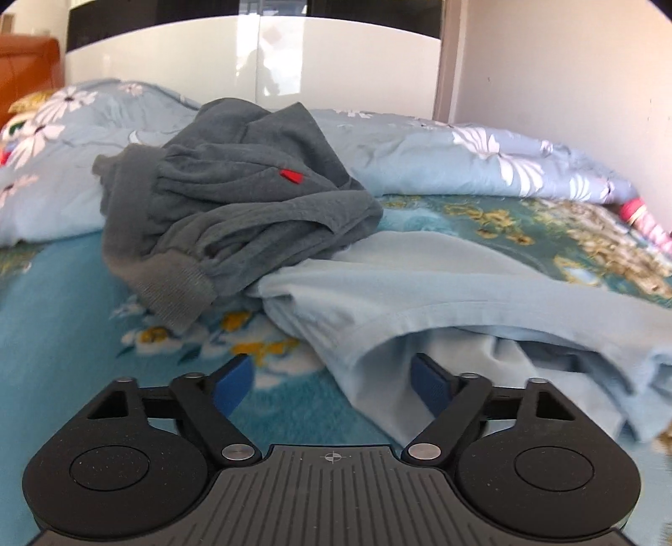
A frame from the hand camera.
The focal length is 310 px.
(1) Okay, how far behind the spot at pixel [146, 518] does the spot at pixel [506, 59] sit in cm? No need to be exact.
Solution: From the camera, the spot at pixel [506, 59] is more distant than the spot at pixel [146, 518] by 192 centimeters.
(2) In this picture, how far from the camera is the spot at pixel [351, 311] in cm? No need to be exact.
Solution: In camera coordinates, the spot at pixel [351, 311] has a depth of 16 centimeters.
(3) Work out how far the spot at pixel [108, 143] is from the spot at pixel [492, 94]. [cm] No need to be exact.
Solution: A string stretched from the spot at pixel [108, 143] to the spot at pixel [492, 94] would measure 309 centimeters.
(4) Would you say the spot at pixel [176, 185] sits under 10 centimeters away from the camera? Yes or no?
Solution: No.
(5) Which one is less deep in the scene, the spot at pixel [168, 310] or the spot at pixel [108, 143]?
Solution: Depth-wise, of the spot at pixel [168, 310] and the spot at pixel [108, 143], the nearer is the spot at pixel [168, 310].
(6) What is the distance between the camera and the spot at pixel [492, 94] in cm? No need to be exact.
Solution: The z-distance from the camera to the spot at pixel [492, 94] is 229 centimeters.
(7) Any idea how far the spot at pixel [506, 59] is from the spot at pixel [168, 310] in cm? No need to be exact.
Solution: Measured point to point, the spot at pixel [506, 59] and the spot at pixel [168, 310] are 321 centimeters apart.
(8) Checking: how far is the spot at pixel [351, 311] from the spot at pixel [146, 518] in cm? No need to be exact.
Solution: A straight line from the spot at pixel [351, 311] to the spot at pixel [146, 518] would be 13 centimeters long.
